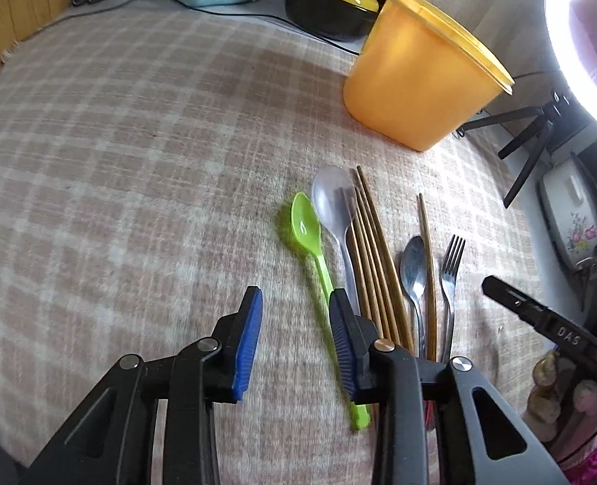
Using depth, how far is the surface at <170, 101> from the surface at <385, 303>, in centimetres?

23.9

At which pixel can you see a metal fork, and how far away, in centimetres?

<451, 270>, 22.2 cm

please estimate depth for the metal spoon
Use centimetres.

20.2

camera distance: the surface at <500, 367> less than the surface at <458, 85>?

no

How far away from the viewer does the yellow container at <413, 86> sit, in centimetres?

18.6

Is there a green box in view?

no

